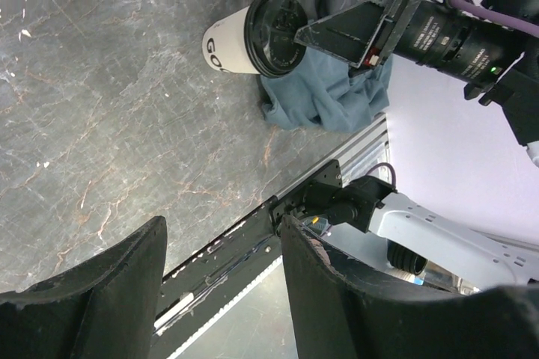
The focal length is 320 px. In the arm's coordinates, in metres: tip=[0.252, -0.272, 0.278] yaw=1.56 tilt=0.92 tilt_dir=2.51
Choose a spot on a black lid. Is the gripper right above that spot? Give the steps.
Black lid: at (275, 18)
Spot straight below the gripper: (78, 164)
Error right in the image: about 0.178 m
Error up in the image: about 0.153 m
Image right, in the arm's axes = (cos(yaw), sin(yaw)) = (cos(1.56), sin(1.56)) = (0.011, 1.000)
Image up, in the arm's axes = (-sin(yaw), cos(yaw)) = (-1.000, 0.011)
Move = error right * image right + error up * image up = 0.178 * (0.011, 1.000) + 0.153 * (-1.000, 0.011) = (-0.151, 0.180) m
Target = tip + move = (0.252, -0.272) + (-0.151, 0.180) = (0.101, -0.092) m
Distance to move = sqrt((-0.151)^2 + 0.180^2) = 0.235 m
Lined up (within 0.02 m)? 0.235 >= 0.02, so no
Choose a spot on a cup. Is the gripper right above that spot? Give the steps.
Cup: at (248, 46)
Spot straight below the gripper: (78, 164)
Error right in the image: about 0.154 m
Error up in the image: about 0.125 m
Image right, in the arm's axes = (cos(yaw), sin(yaw)) = (cos(1.56), sin(1.56)) = (0.011, 1.000)
Image up, in the arm's axes = (-sin(yaw), cos(yaw)) = (-1.000, 0.011)
Move = error right * image right + error up * image up = 0.154 * (0.011, 1.000) + 0.125 * (-1.000, 0.011) = (-0.123, 0.155) m
Target = tip + move = (0.252, -0.272) + (-0.123, 0.155) = (0.129, -0.117) m
Distance to move = sqrt((-0.123)^2 + 0.155^2) = 0.198 m
Lined up (within 0.02 m)? 0.198 >= 0.02, so no
